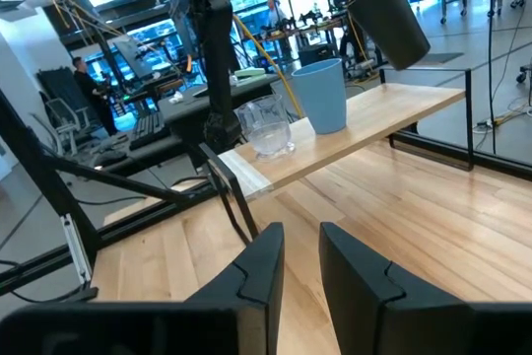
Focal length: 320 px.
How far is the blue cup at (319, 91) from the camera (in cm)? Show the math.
True size ≈ 11.3 cm
Opposite edges: (315, 63), (325, 133)
Size in the image = √((325 - 315)² + (133 - 63)²) = 71 px
Depth = focal length · true size / size in the image = 320 · 11.3 / 71 = 50.9 cm
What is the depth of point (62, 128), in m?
3.49
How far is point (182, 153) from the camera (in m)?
1.15
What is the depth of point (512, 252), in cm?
39.5
